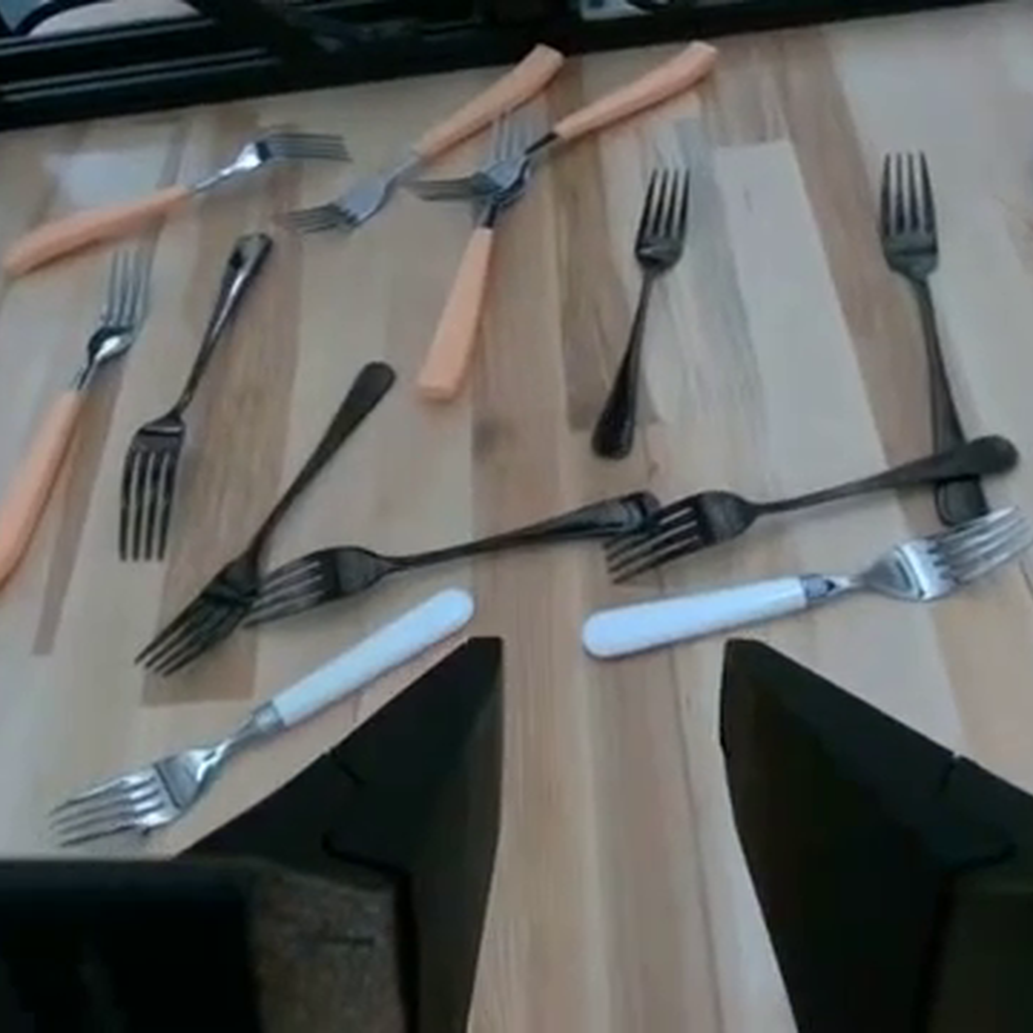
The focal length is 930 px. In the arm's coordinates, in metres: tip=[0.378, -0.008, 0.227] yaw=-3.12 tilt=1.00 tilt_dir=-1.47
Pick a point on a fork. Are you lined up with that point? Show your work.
Fork: at (945, 560)
Where the gripper would land if lowered straight down: (651, 1008)
Error right in the image ≈ 0.124 m
Error up in the image ≈ 0.151 m
Image right, in the arm's axes = (cos(yaw), sin(yaw)) = (cos(-3.12), sin(-3.12)) = (-1.000, -0.022)
Image up, in the arm's axes = (-sin(yaw), cos(yaw)) = (0.022, -1.000)
Move = error right × image right + error up × image up = 0.124 × (-1.000, -0.022) + 0.151 × (0.022, -1.000) = (-0.121, -0.154) m
Target = tip + move = (0.378, -0.008) + (-0.121, -0.154) = (0.257, -0.162) m
Length of the move = √((-0.121)² + (-0.154)²) = 0.196 m
Lined up (within 0.02 m)? 0.196 ≥ 0.02, so no
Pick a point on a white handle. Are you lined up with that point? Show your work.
White handle: at (440, 615)
Where the gripper would land if lowered straight down: (651, 1008)
Error right in the image ≈ -0.073 m
Error up in the image ≈ 0.140 m
Image right, in the arm's axes = (cos(yaw), sin(yaw)) = (cos(-3.12), sin(-3.12)) = (-1.000, -0.022)
Image up, in the arm's axes = (-sin(yaw), cos(yaw)) = (0.022, -1.000)
Move = error right × image right + error up × image up = -0.073 × (-1.000, -0.022) + 0.140 × (0.022, -1.000) = (0.076, -0.138) m
Target = tip + move = (0.378, -0.008) + (0.076, -0.138) = (0.454, -0.146) m
Length of the move = √(0.076² + (-0.138)²) = 0.158 m
Lined up (within 0.02 m)? 0.158 ≥ 0.02, so no
